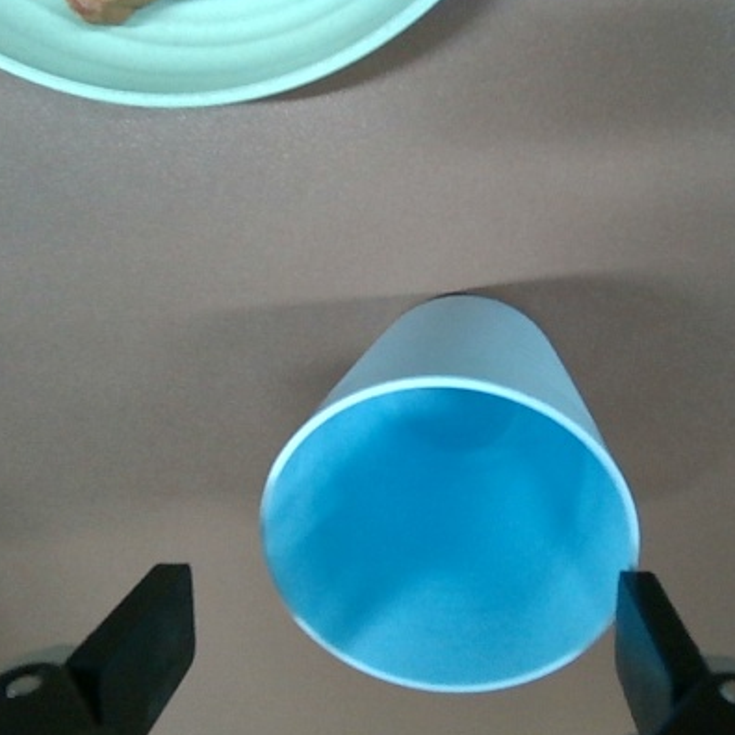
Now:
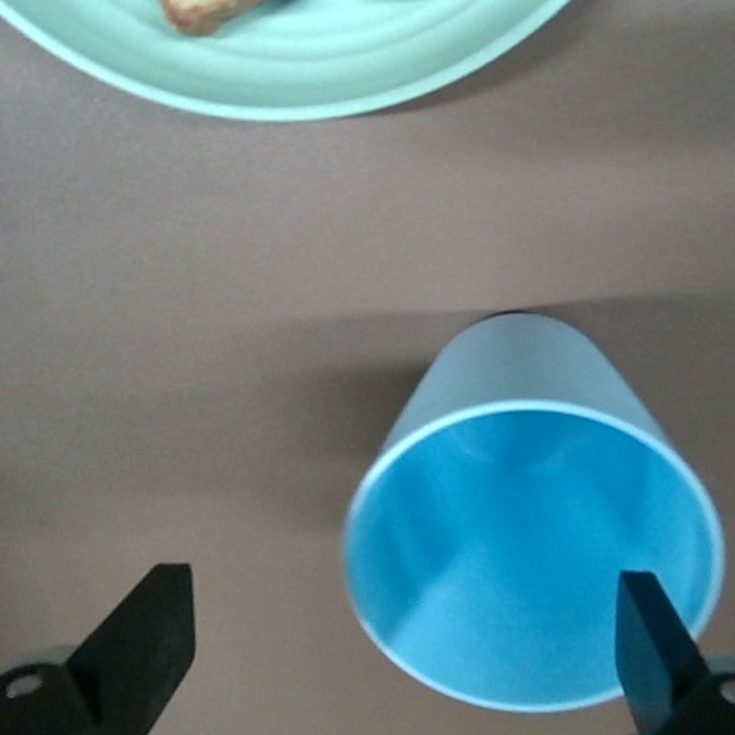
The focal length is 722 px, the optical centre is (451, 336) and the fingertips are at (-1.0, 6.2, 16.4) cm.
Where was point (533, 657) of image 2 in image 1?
[476, 639]
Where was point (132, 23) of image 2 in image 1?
[42, 14]
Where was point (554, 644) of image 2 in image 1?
[493, 625]
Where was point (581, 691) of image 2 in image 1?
[525, 667]
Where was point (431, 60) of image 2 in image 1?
[341, 38]
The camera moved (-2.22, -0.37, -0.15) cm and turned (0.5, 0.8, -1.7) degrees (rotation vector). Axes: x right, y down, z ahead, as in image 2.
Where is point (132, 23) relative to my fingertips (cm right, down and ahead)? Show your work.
Match in image 1: (42, 14)
Lens distortion: small
Corrected for the turn = (42, 14) rotated by (-0.5, -0.8, 1.7) degrees = (40, 7)
Disparity in x = 40 - 132 = -92 px
Pixels from centre = 40 - 451 = -411 px
Depth = (focal length · move right - pixels from centre · move ahead) / disparity = (722 · (-2.22) - (-411) · (-0.15)) / (-92) = (-1602.84 - 61.65) / (-92) = -1664.49 / (-92) = 18.1 cm
Right of the camera = (x - centre x) · depth / focal length = (132 - 451) · 18.1 / 722 = -8.0 cm
Down from the camera = (y - centre y) · depth / focal length = (23 - 336) · 18.1 / 722 = -7.8 cm
Offset = (right, down, depth) - fingertips = (-8.0, -7.8, 18.1) - (-1.0, 6.2, 16.4) = (-7.0, -14.0, 1.7) cm
Would the fingertips close on that exact spot? no
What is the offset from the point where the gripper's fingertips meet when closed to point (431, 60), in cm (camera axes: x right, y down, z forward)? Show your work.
Match in image 1: (341, 38)
Lens distortion: small
Corrected for the turn = (341, 38) rotated by (-0.5, -0.8, 1.7) degrees = (340, 41)
Disparity in x = 340 - 431 = -91 px
Pixels from centre = 340 - 451 = -111 px
Depth = (focal length · move right - pixels from centre · move ahead) / disparity = (722 · (-2.22) - (-111) · (-0.15)) / (-91) = (-1602.84 - 16.65) / (-91) = -1619.49 / (-91) = 17.8 cm
Right of the camera = (x - centre x) · depth / focal length = (431 - 451) · 17.8 / 722 = -0.5 cm
Down from the camera = (y - centre y) · depth / focal length = (60 - 336) · 17.8 / 722 = -6.8 cm
Offset = (right, down, depth) - fingertips = (-0.5, -6.8, 17.8) - (-1.0, 6.2, 16.4) = (0.5, -13.0, 1.4) cm
Would the fingertips close on that exact spot? no
